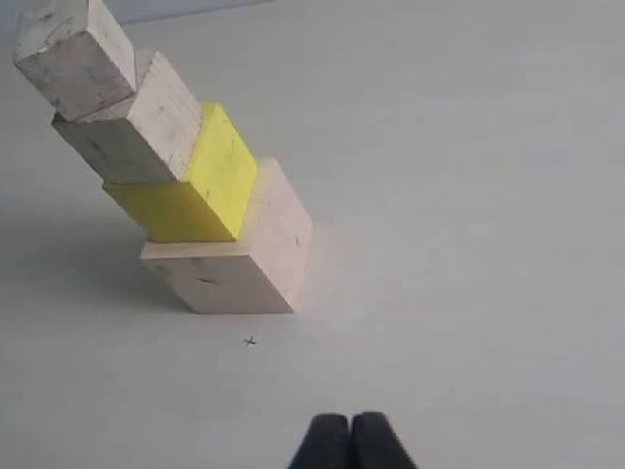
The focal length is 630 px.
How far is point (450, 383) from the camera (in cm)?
39.0
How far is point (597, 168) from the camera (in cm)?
43.7
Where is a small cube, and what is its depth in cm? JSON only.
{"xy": [254, 273], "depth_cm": 40.9}
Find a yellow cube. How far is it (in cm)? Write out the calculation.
Position in the image: (202, 206)
Endpoints: (147, 231), (247, 148)
Span in pixels = sqrt((247 - 147)**2 + (231 - 148)**2) = 130 px
True span ~ 8.2 cm
Depth = focal length * true span / span in pixels = 630 * 8.2 / 130 = 39.7 cm
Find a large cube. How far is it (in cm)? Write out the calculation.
Position in the image: (139, 141)
Endpoints: (92, 167), (189, 92)
Span in pixels = sqrt((189 - 92)**2 + (167 - 92)**2) = 123 px
True span ~ 6.7 cm
Depth = focal length * true span / span in pixels = 630 * 6.7 / 123 = 34.3 cm
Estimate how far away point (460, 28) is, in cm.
55.3
